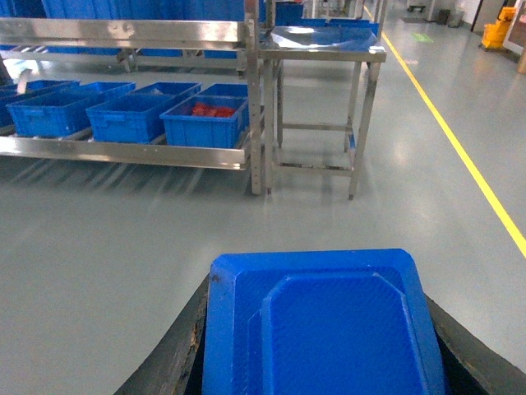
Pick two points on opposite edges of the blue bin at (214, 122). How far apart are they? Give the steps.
Actual size ≈ 40.1 cm
Endpoints: (162, 119), (244, 124)
Size in the image = √((244 - 162)² + (124 - 119)²) = 82 px
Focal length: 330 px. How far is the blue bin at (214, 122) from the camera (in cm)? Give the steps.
Depth = focal length × actual size / size in the image = 330 × 40.1 / 82 = 161.4 cm
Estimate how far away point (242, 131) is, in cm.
174.7
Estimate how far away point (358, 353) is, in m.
0.064
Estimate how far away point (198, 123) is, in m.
1.542
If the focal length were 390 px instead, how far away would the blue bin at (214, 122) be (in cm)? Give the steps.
Depth = focal length × actual size / size in the image = 390 × 40.1 / 82 = 190.7 cm
